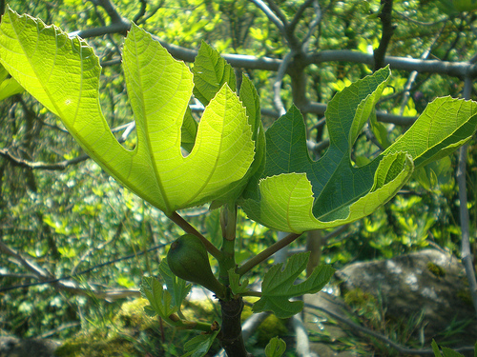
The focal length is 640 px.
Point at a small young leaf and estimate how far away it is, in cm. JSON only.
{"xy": [287, 287], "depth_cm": 34.9}
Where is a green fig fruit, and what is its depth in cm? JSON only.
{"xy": [193, 263], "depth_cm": 33.3}
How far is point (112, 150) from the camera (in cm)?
32.0
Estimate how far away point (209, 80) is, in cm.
36.7
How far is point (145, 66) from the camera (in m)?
0.292
